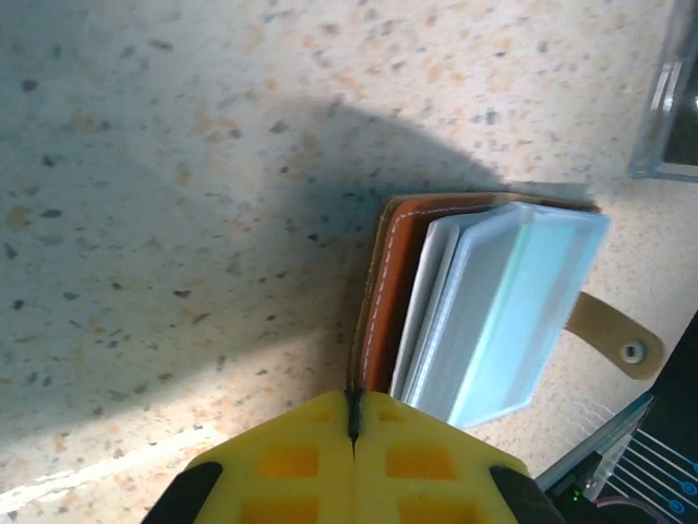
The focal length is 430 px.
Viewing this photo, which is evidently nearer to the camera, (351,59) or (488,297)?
(351,59)

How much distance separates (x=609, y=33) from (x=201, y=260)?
14.9 cm

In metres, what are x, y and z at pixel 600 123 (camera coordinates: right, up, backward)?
(0.097, 0.053, -0.163)

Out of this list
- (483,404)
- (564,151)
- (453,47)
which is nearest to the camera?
(453,47)

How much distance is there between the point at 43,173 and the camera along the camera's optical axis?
6.2 cm

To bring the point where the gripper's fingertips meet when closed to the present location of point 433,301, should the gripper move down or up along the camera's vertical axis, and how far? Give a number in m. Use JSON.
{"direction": "up", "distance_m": 0.024}

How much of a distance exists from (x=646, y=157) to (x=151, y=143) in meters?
0.21

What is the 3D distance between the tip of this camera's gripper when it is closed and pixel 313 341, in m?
0.03

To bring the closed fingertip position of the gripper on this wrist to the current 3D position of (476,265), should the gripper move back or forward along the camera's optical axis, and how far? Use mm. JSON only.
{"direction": "forward", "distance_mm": 24}

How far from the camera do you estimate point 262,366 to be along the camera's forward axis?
10.6cm

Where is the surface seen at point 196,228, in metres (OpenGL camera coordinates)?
(-0.029, 0.006, -0.080)

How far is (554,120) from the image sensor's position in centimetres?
14.2

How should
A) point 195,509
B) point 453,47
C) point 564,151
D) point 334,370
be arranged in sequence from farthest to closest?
point 564,151, point 334,370, point 453,47, point 195,509

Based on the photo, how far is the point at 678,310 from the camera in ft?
1.50

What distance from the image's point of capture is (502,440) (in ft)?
0.84

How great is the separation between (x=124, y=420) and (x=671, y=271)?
1.345 ft

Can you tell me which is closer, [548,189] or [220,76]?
[220,76]

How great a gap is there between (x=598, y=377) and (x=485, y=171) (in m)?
0.30

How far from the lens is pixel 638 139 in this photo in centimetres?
19.1

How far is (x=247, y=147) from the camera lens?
0.08 metres

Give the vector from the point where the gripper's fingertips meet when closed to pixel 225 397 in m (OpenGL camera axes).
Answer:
(-0.031, 0.001, -0.009)

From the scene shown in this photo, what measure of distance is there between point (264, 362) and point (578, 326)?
0.17m

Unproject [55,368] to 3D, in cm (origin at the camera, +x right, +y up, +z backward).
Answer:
(-5.2, -1.9, -7.4)

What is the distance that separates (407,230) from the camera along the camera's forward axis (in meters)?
0.10

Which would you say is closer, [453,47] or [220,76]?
[220,76]

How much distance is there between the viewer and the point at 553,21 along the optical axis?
0.12 m

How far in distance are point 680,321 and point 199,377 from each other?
0.58m
